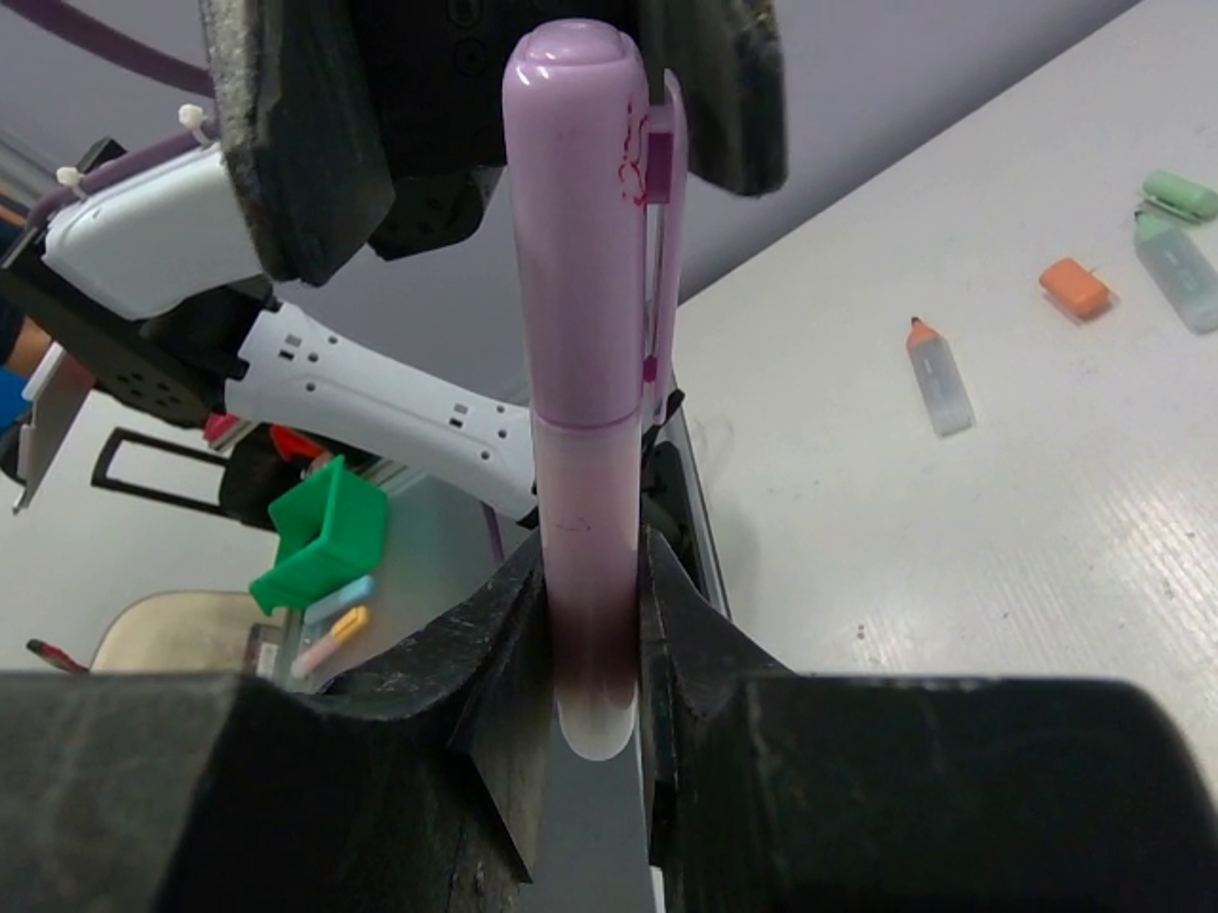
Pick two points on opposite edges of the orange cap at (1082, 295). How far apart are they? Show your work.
Real span ≈ 4.3 cm
Endpoints: (1053, 266), (1100, 313)
Span in the image = √((1100 − 1053)² + (313 − 266)²) = 66 px
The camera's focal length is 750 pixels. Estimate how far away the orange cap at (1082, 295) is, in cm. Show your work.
Distance from the camera = focal length × real span ÷ span in the image = 750 × 4.3 ÷ 66 = 48.9 cm
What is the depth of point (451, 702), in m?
0.069
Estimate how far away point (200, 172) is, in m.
0.292
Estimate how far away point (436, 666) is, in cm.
8.1
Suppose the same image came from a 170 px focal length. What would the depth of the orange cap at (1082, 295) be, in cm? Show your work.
Distance from the camera = focal length × real span ÷ span in the image = 170 × 4.3 ÷ 66 = 11.1 cm
